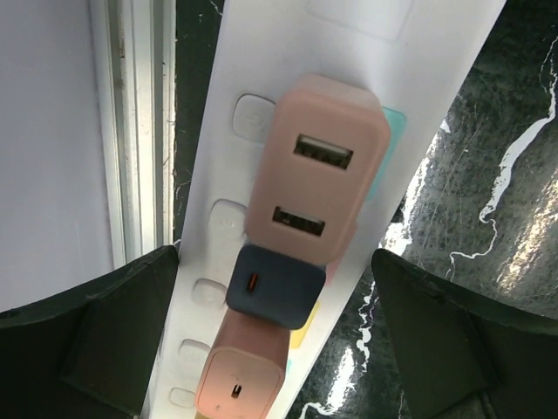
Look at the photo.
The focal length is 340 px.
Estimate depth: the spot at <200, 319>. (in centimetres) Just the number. 16.4
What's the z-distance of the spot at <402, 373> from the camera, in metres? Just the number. 0.116
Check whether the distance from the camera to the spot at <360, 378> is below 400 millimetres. yes
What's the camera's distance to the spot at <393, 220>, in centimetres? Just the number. 16.2
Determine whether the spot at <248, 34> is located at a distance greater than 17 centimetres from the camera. no
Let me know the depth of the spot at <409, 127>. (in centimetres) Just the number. 11.1
